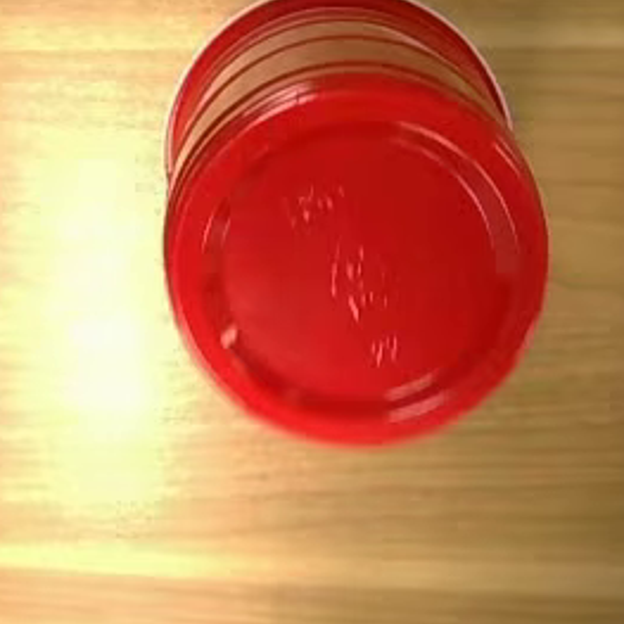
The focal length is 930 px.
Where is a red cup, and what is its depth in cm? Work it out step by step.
Pixel: (359, 221)
Endpoints: (167, 214), (542, 214)
Span in pixels = 542 - 167 = 375 px
Real span ≈ 5.9 cm
Depth = focal length * real span / span in pixels = 930 * 5.9 / 375 = 14.6 cm
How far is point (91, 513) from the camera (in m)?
0.289
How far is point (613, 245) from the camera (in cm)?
25.6
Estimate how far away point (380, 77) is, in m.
0.142
